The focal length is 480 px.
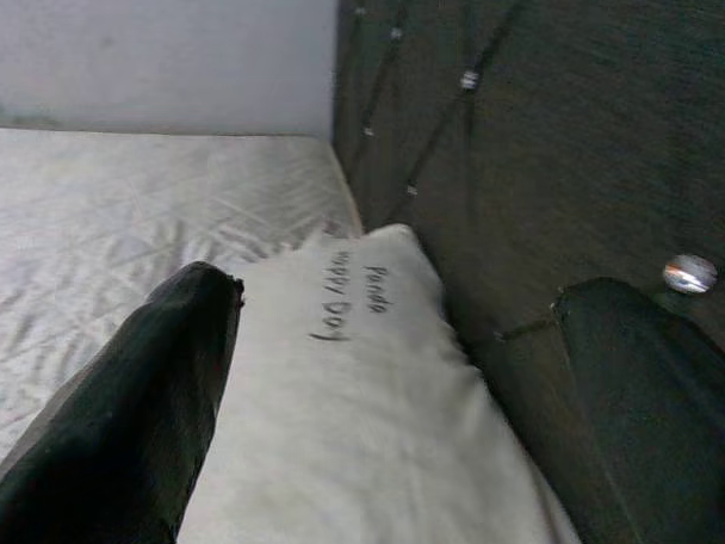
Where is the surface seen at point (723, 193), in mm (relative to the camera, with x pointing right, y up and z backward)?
(163, 35, -220)

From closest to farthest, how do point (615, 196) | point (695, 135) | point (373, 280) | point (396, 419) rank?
point (695, 135) → point (615, 196) → point (396, 419) → point (373, 280)

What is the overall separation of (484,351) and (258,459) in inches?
9.02

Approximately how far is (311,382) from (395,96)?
0.476m

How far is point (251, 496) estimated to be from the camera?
317mm

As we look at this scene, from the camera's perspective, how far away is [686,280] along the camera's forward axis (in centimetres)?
23.9

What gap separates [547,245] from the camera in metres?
0.351

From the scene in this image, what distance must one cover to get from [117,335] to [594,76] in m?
0.319

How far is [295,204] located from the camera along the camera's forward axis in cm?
97.3

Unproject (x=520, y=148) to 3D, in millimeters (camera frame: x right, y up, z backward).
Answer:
(125, 97, -383)

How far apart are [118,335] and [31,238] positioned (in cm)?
89.8

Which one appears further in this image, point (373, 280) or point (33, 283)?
point (33, 283)

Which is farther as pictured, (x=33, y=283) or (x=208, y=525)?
(x=33, y=283)

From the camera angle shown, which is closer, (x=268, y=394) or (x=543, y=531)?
(x=543, y=531)

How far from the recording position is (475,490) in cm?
31.4

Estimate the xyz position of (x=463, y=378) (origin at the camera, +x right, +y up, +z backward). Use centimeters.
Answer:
(8.3, -8.8, -40.1)

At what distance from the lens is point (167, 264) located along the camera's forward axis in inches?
30.80

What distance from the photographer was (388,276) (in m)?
0.512

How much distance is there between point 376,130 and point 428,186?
0.272 metres

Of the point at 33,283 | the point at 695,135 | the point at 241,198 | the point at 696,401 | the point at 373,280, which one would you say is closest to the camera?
the point at 696,401

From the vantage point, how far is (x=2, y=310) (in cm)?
65.9

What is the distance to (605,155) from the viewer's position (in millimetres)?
292
